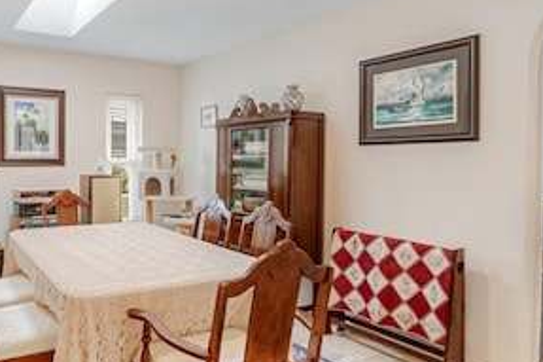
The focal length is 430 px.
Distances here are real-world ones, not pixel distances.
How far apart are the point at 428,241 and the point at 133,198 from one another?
10.5 ft

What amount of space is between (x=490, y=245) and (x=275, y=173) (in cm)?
146

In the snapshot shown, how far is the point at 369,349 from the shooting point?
3392 millimetres

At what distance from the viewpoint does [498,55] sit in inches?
119

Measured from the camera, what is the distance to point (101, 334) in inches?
64.7

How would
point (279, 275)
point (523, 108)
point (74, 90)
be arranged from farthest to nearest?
point (74, 90) → point (523, 108) → point (279, 275)

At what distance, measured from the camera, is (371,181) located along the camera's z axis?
3650 mm

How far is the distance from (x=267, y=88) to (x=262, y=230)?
6.59 feet

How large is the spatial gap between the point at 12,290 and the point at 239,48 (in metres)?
3.44

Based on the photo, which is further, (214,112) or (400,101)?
(214,112)

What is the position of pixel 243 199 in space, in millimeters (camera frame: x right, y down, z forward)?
(-330, 171, 4160)

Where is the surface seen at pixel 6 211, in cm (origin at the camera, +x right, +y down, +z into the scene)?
(-281, 33, 402)

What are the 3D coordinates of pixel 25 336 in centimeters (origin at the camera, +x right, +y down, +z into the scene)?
(-108, 69, 170)

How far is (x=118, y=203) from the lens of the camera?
4.50m

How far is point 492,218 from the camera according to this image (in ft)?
10.1

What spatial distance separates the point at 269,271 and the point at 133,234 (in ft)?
5.30

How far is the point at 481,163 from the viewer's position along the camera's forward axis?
3105mm

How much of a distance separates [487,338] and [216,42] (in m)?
3.30

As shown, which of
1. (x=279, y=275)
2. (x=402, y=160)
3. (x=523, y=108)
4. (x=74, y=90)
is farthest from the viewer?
(x=74, y=90)

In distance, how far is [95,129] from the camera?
15.3 feet

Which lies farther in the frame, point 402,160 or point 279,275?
point 402,160

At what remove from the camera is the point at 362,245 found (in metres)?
3.39

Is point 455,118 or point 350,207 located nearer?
point 455,118
